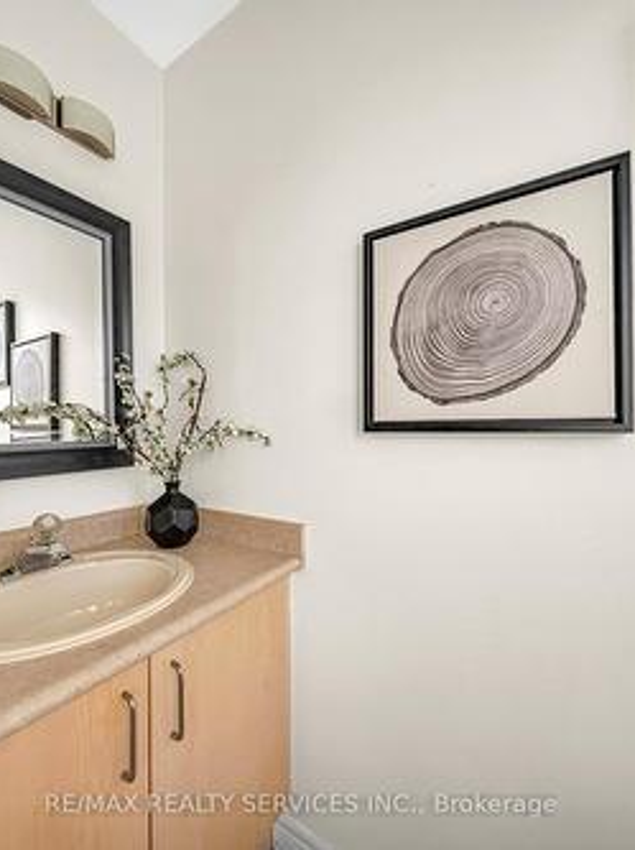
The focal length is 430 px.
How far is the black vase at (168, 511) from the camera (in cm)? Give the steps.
Opposite edges: (171, 481), (171, 549)
Actual size ≈ 18.8 cm
Size in the image = 549 - 481 = 68 px
Distance from the camera = focal length × actual size / size in the image = 430 × 18.8 / 68 = 118.9 cm
